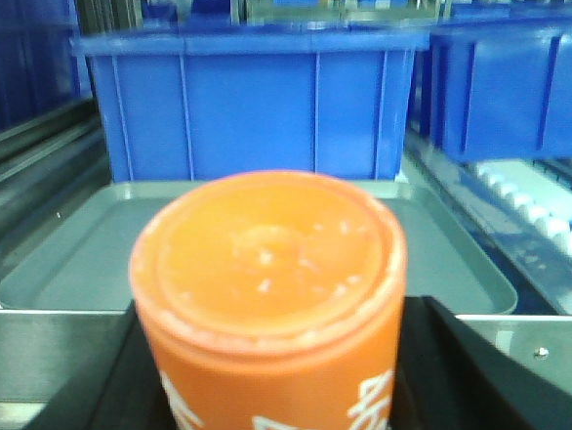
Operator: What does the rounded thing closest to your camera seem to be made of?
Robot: Soft rubber or silicone
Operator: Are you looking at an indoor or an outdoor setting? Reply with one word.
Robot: Indoor
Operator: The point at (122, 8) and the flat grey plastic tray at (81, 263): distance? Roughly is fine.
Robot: 619 millimeters
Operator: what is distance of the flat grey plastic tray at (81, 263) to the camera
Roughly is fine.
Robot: 403 millimeters
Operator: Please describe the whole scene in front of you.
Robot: A rounded orange object, likely part of my gripper, fills the lower middle of my view. Behind it is a shallow grey tray on a metallic surface, with a row of blue bins further back. On the right, there is a row of small whitish rounded things.
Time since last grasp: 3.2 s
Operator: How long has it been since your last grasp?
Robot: It has been 3.2 seconds since my last grasp.
